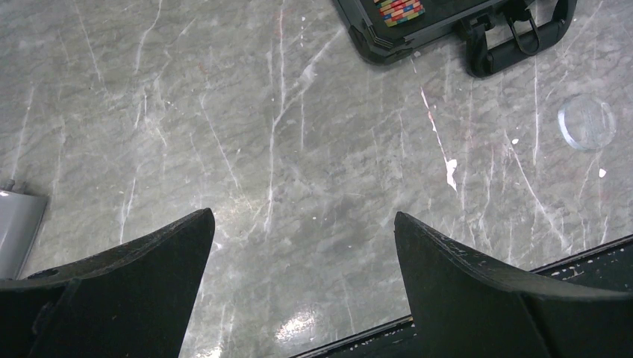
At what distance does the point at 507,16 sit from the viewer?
12.93 inches

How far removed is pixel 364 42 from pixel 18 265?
372 mm

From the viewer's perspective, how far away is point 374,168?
328 millimetres

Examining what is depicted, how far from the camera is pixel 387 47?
0.958ft

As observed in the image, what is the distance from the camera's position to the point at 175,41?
0.323 metres

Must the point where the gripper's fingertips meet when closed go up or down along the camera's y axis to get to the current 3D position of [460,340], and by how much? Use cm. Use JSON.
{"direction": "down", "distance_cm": 2.3}

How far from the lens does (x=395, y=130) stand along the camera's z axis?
33.5 cm

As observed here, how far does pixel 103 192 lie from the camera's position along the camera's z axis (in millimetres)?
299

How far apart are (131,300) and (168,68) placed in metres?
0.292

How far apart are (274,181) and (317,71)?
0.403ft

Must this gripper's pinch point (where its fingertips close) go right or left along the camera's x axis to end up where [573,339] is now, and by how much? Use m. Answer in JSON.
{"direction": "right", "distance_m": 0.047}

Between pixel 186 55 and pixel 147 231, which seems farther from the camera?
pixel 186 55

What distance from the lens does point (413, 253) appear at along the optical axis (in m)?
0.120

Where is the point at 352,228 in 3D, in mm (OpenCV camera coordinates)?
(37, 47, 319)

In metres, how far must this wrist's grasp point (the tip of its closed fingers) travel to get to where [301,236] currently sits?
0.168

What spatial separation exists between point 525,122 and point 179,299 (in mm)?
383

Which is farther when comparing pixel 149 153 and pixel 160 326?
pixel 149 153

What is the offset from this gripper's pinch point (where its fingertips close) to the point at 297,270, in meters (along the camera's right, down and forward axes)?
(-0.011, 0.068, 0.160)

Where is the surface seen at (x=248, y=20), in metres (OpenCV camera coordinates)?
(-0.069, -0.167, 0.334)

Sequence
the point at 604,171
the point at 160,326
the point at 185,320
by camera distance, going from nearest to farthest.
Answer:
the point at 160,326 → the point at 185,320 → the point at 604,171

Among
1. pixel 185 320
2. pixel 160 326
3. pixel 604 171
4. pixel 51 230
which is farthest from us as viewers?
pixel 604 171

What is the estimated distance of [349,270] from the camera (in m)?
0.314

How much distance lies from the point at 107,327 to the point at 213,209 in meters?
0.238

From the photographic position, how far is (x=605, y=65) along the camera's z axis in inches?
14.61

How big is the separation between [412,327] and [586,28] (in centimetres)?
39.7

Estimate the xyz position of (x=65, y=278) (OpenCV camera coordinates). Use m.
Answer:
(-0.055, 0.021, 0.069)

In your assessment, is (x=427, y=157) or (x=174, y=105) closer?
(x=174, y=105)
